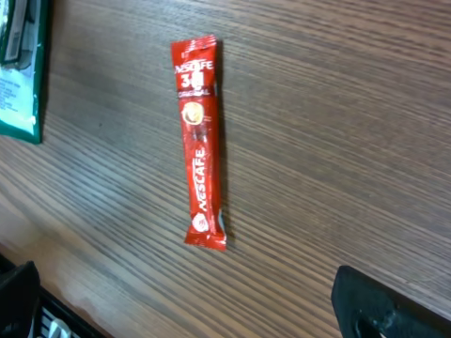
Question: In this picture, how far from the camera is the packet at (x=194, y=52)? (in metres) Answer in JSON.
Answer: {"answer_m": 0.207}

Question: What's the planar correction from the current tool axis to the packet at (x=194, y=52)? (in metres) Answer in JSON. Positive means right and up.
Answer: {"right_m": 0.005, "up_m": 0.057}

